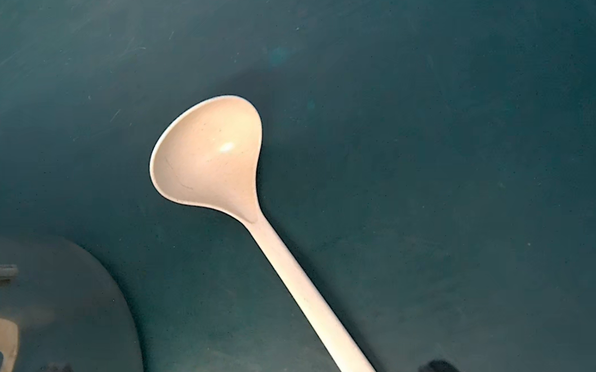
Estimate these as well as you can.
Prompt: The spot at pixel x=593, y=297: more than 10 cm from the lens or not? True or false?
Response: true

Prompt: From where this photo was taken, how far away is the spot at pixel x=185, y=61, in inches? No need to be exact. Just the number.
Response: 14

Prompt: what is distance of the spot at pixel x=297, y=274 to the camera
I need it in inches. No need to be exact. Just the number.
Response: 11

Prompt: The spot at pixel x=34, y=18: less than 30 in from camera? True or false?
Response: true

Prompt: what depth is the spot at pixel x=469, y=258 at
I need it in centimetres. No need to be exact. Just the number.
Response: 28

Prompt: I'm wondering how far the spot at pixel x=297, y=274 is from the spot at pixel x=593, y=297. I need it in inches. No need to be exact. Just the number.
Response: 7

